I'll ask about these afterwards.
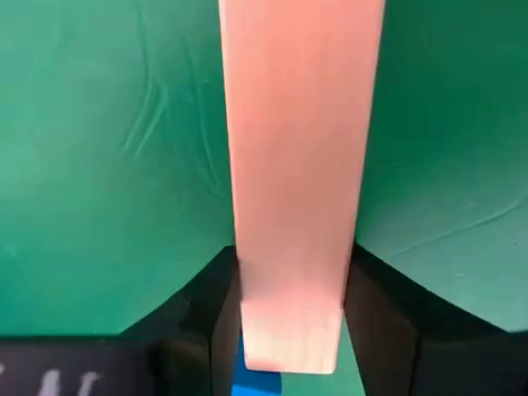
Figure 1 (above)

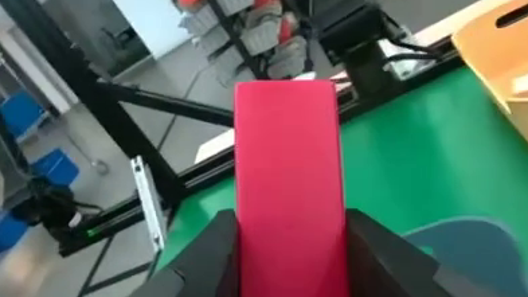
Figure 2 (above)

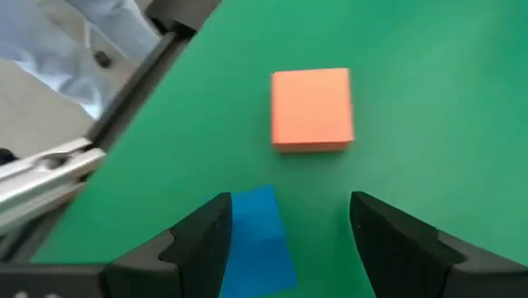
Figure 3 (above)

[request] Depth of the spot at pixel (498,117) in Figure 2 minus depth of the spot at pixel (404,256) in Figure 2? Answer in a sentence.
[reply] The camera's distance to the spot at pixel (498,117) in Figure 2 is greater than its distance to the spot at pixel (404,256) in Figure 2 by 15.0 in.
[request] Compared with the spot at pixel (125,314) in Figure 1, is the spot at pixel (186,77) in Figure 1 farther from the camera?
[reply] No
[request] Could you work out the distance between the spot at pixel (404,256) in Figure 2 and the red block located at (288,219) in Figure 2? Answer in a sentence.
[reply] The real-world distance between the spot at pixel (404,256) in Figure 2 and the red block located at (288,219) in Figure 2 is approximately 1.0 in.
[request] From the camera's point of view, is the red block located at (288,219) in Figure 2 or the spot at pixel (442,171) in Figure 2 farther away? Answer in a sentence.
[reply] When the spot at pixel (442,171) in Figure 2 and the red block located at (288,219) in Figure 2 are compared by camera distance, the farther is the spot at pixel (442,171) in Figure 2.
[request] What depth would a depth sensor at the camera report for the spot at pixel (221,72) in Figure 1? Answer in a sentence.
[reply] The estimated depth of the spot at pixel (221,72) in Figure 1 from the camera is 3.4 in.
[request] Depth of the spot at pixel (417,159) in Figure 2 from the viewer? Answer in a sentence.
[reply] From where the picture was taken, the spot at pixel (417,159) in Figure 2 is about 18.8 in away.
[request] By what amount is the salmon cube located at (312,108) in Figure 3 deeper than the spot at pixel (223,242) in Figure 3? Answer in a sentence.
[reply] Measured from the camera, the salmon cube located at (312,108) in Figure 3 sits behind the spot at pixel (223,242) in Figure 3 by 1.2 in.
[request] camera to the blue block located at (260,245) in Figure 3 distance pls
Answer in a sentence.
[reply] The blue block located at (260,245) in Figure 3 is at a depth of 4.5 in.
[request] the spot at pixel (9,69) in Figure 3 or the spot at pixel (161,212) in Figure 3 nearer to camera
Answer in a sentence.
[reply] Weighing the spot at pixel (9,69) in Figure 3 against the spot at pixel (161,212) in Figure 3 for camera distance, the nearer is the spot at pixel (161,212) in Figure 3.
